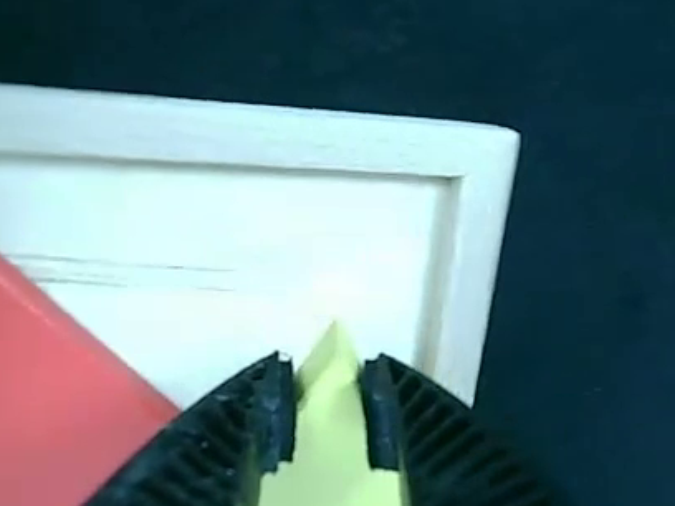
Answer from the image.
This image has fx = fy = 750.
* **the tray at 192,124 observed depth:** 5.6in
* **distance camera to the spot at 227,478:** 4.0in
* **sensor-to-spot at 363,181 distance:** 6.0in
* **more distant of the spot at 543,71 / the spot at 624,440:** The spot at 624,440
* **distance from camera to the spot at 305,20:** 5.6in
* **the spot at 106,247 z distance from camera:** 5.8in
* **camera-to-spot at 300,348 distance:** 6.4in
